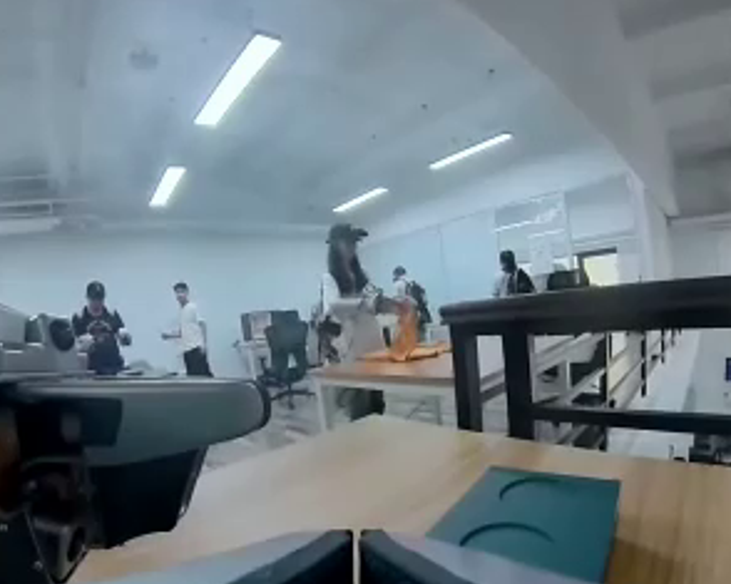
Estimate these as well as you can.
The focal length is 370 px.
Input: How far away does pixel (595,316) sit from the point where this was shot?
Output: 2.0 feet.
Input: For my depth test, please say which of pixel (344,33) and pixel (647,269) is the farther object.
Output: Pixel (647,269).
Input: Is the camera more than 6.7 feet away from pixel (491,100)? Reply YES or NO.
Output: YES.
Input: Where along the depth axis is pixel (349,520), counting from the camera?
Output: 1.4 feet.
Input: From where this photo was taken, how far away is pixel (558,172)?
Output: 16.0 feet.
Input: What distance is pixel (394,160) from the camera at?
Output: 18.6 feet.
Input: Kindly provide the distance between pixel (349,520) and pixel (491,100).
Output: 17.9 feet.
